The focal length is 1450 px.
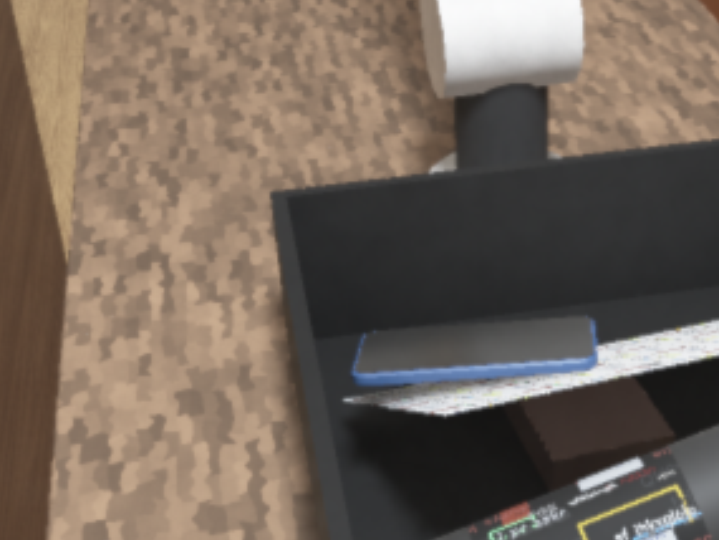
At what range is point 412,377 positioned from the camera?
82.6 cm

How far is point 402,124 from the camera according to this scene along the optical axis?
1327mm

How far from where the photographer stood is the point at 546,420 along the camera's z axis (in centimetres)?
88.9

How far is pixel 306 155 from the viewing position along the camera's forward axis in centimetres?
128.7

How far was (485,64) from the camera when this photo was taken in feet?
3.456

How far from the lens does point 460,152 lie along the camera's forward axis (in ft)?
3.705

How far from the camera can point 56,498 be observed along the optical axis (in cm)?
91.1

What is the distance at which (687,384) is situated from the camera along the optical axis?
958mm

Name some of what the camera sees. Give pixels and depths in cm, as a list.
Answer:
- bottle [654, 531]: 69.6 cm
- phone [475, 352]: 84.1 cm
